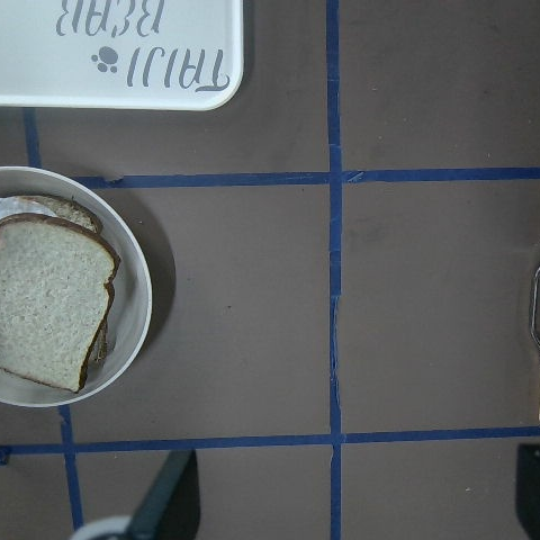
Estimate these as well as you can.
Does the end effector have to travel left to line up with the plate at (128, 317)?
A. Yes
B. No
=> A
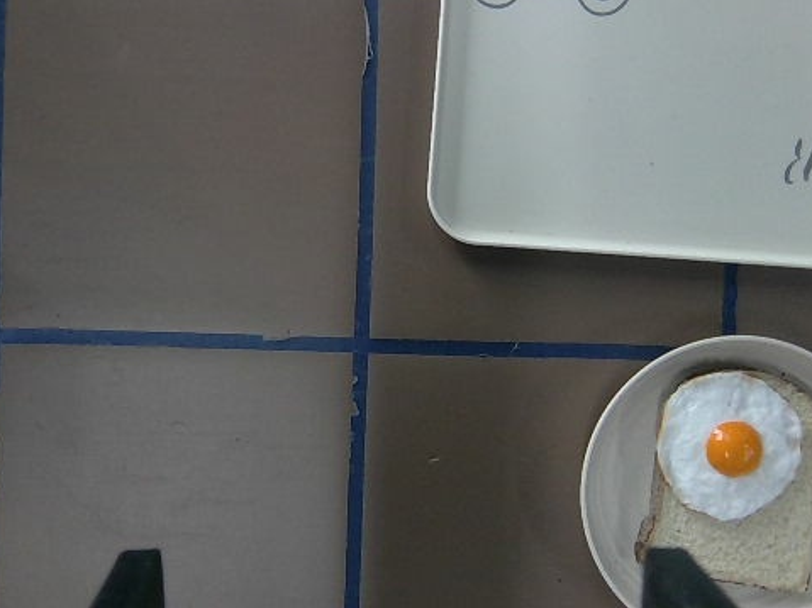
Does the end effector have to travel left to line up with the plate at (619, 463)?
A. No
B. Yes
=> A
